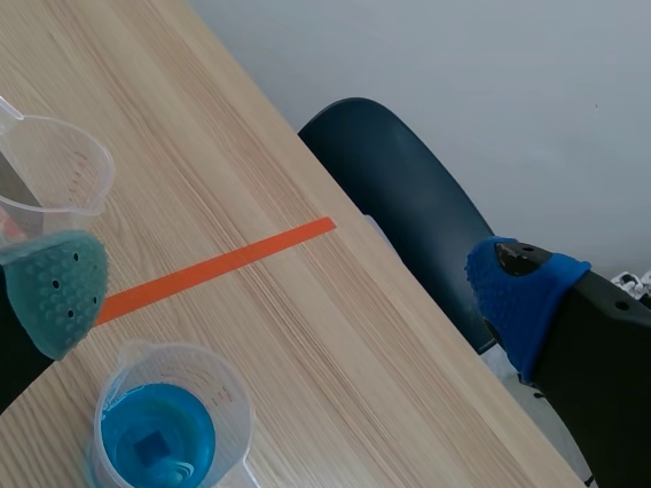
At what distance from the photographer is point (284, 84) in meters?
1.163

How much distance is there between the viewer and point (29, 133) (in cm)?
34.0

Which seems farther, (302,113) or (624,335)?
(302,113)

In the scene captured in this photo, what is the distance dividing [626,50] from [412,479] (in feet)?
3.675

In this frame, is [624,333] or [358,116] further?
[358,116]

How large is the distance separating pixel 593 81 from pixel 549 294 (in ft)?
4.173

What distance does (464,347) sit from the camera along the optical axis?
0.581 m

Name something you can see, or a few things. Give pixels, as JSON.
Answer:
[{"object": "blue beaker", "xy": [170, 438]}]

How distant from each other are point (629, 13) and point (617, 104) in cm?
23.6

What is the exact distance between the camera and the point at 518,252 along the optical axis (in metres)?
0.096

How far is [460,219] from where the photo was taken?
656 millimetres

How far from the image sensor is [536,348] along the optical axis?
3.58 inches

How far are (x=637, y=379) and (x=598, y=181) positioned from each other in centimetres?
149.0

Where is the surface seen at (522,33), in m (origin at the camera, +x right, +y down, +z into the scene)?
(0.464, -0.497, 1.038)

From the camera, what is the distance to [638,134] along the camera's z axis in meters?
1.198

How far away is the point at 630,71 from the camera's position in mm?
1078

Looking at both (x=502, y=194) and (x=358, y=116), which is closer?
(x=358, y=116)

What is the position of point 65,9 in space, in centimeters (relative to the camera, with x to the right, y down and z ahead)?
(-32.6, -29.4, 55.6)
